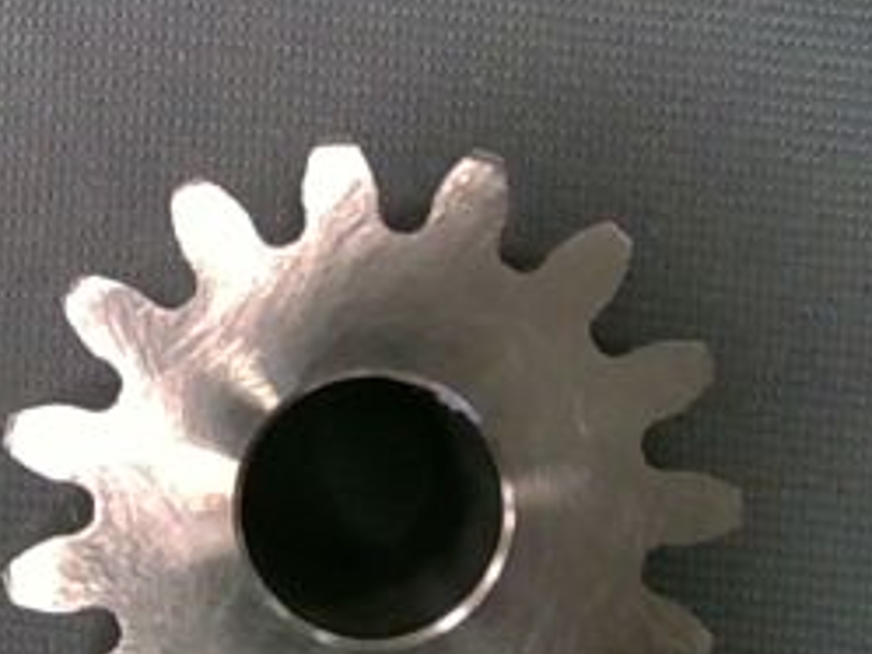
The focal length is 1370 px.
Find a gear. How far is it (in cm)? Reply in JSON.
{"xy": [372, 480], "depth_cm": 9.7}
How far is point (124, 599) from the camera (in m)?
0.07
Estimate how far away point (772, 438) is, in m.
0.10
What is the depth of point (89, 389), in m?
0.10
